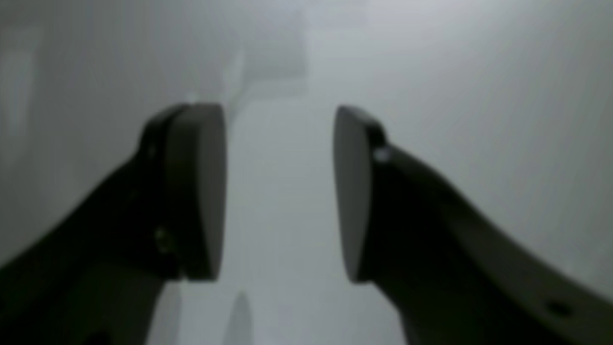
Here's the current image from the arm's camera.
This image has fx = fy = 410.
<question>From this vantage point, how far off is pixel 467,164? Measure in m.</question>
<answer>I'd estimate 0.240 m.</answer>
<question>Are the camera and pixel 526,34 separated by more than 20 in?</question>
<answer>no</answer>
